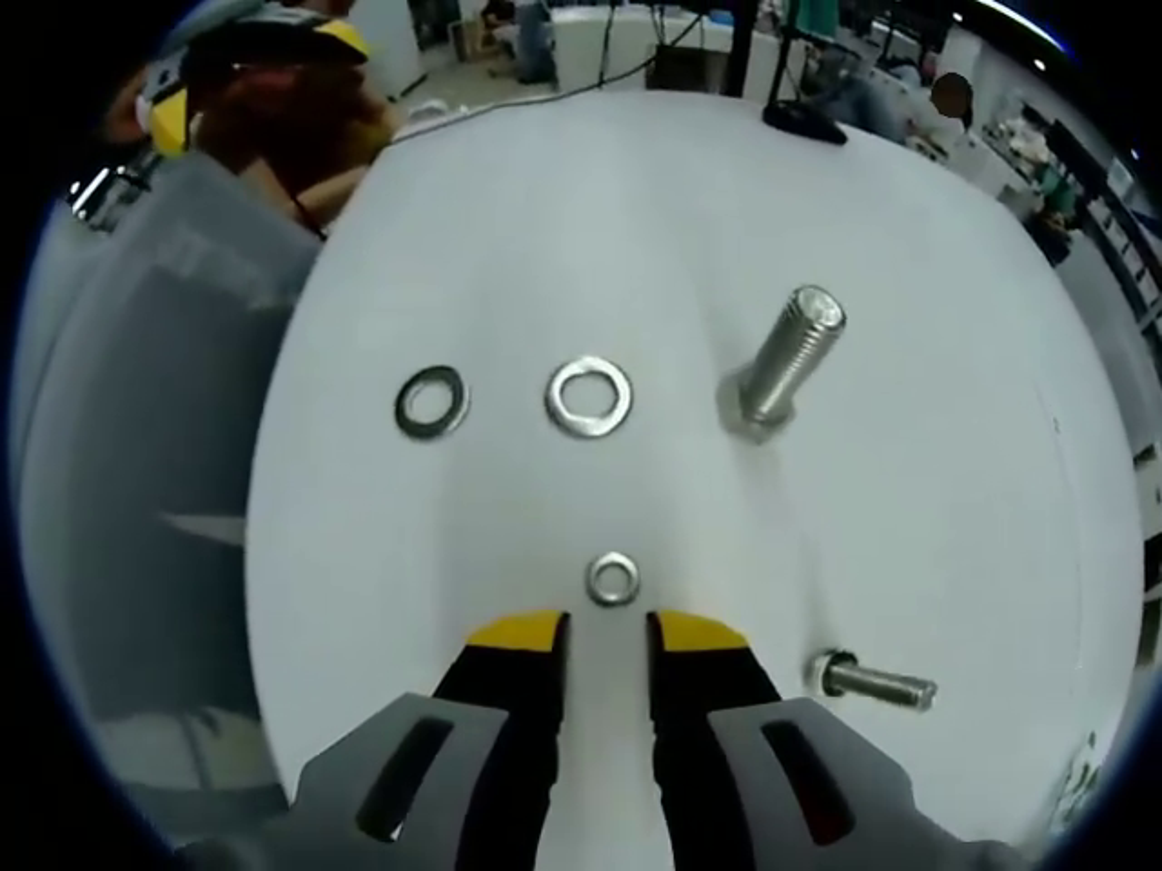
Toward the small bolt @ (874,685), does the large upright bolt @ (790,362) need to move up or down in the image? down
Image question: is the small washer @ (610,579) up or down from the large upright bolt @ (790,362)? down
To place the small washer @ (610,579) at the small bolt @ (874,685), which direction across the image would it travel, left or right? right
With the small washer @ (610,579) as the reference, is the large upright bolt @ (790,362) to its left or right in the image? right
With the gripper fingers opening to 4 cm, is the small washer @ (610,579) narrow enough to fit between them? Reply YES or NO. YES
